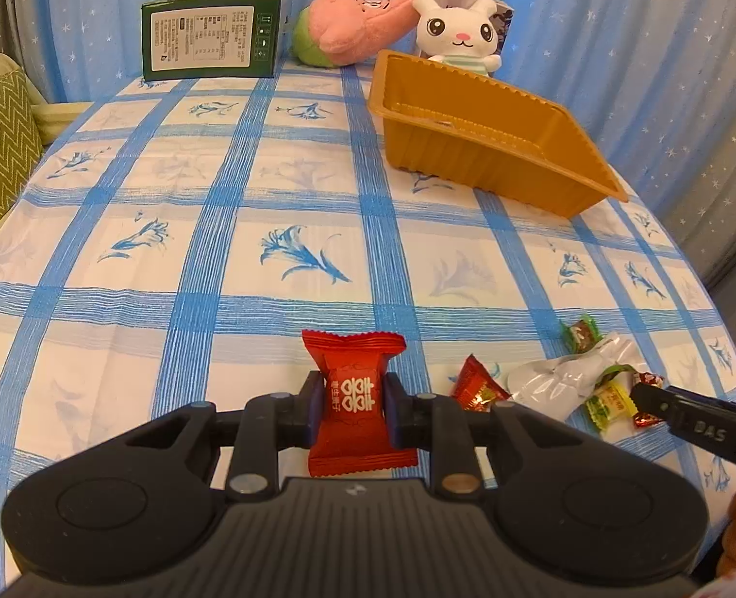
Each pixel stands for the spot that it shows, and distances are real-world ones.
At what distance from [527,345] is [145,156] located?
357 millimetres

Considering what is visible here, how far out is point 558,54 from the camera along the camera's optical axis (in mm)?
604

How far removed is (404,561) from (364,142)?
360mm

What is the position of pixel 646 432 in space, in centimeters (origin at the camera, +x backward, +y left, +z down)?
(-19.5, -20.6, 9.9)

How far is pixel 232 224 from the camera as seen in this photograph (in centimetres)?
24.0

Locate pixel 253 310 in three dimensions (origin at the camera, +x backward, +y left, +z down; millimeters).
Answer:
(-202, 66, 7)

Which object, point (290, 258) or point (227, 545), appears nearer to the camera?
point (227, 545)

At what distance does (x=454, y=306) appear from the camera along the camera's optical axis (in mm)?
235

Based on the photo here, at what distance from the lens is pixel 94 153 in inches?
10.42

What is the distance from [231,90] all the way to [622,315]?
50.2 centimetres

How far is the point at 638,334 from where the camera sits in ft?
0.84

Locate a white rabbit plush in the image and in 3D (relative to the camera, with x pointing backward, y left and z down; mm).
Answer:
[459, 31], at (-391, -131, -370)

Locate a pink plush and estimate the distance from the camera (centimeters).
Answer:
(355, 21), 42.1 centimeters

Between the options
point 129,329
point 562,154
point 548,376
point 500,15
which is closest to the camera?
point 129,329

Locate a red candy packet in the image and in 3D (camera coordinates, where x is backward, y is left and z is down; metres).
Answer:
[356,402], at (-0.136, 0.004, 0.040)

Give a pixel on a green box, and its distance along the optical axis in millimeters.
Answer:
(212, 36), 361 millimeters

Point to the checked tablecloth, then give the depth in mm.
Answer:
(218, 227), 237 mm

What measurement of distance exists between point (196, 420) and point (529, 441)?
0.08 meters

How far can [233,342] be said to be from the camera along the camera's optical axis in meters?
0.19

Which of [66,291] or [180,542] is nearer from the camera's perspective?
[180,542]

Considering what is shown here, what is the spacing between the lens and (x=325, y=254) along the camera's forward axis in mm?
240

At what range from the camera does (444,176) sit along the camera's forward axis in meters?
0.33

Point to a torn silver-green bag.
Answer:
(576, 378)
